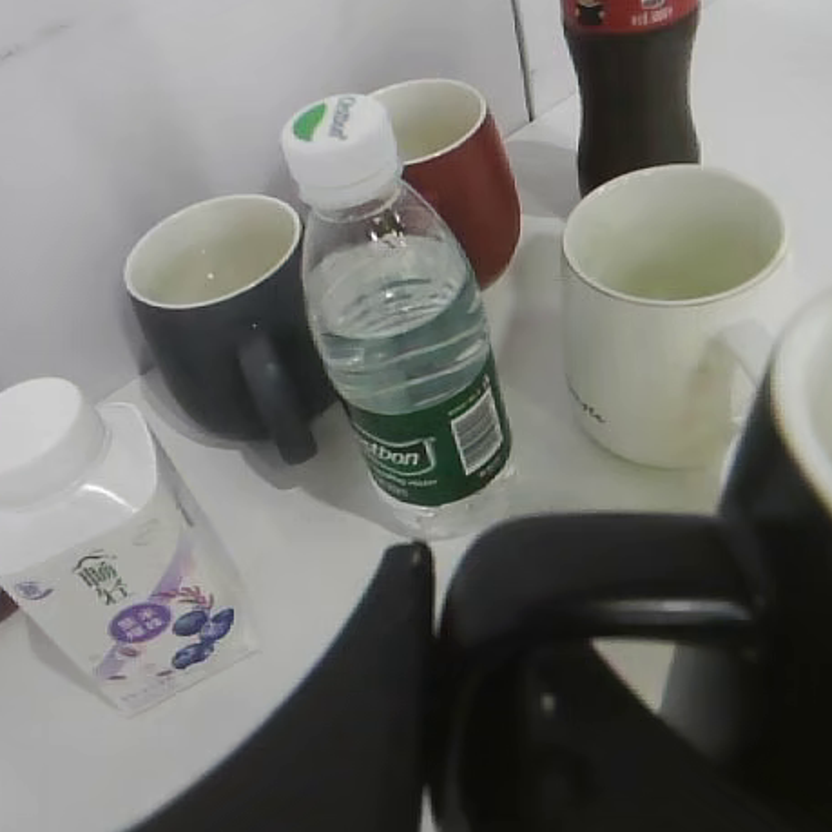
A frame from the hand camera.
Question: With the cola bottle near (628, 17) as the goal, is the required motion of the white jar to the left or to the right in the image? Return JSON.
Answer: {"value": "right"}

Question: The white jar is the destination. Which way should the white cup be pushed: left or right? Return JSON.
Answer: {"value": "left"}

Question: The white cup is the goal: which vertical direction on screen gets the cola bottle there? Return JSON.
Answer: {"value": "down"}

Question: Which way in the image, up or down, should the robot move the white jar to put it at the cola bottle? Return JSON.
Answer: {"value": "up"}

